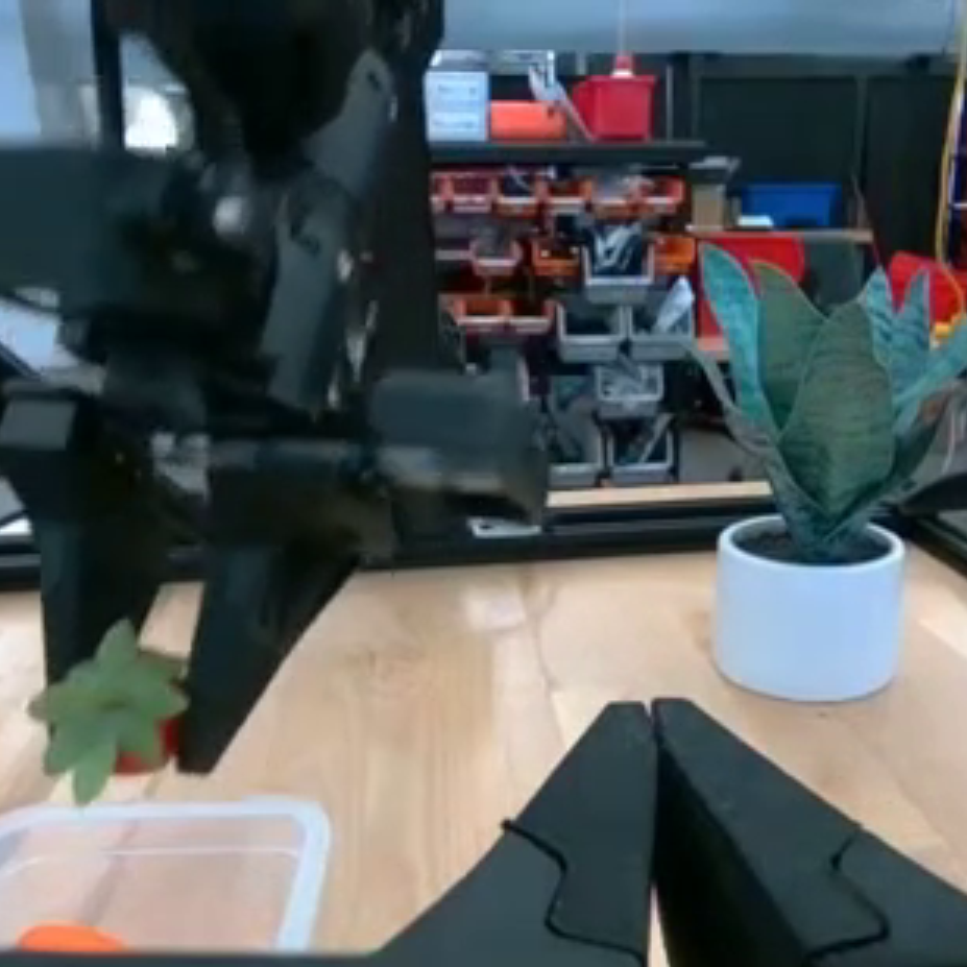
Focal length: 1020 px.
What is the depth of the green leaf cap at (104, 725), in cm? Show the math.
Actual size ≈ 3.8 cm
Edge pixels: (53, 775), (175, 658)
Apparent size = √((175 − 53)² + (775 − 658)²) = 169 px
Distance = focal length × actual size ÷ apparent size = 1020 × 3.8 ÷ 169 = 22.9 cm
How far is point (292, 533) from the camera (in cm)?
25.0
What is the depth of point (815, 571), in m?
0.48
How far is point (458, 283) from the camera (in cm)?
220.5
